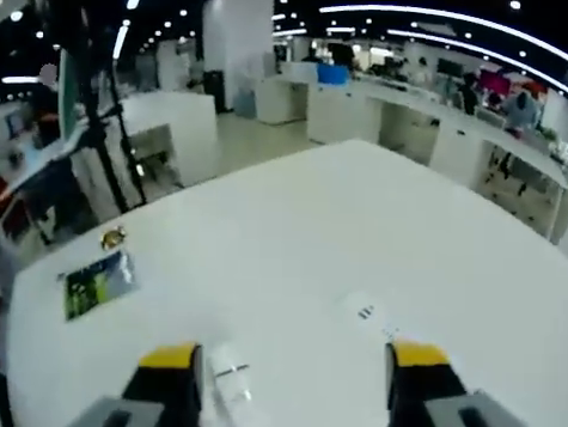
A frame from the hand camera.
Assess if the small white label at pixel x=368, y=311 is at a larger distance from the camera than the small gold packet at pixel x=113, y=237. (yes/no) No.
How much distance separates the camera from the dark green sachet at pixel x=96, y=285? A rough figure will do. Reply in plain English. Roughly 33 cm from the viewpoint.
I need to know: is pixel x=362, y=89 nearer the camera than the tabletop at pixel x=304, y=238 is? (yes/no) No.
